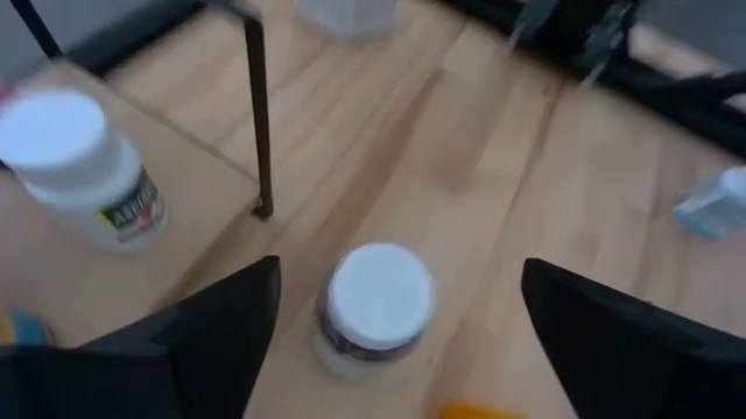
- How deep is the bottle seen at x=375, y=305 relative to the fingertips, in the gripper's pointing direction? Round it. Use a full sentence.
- Measured along the approach axis, the fingertips are short of the bottle seen at x=375, y=305 by 2in.
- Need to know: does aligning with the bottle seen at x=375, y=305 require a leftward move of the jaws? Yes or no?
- yes
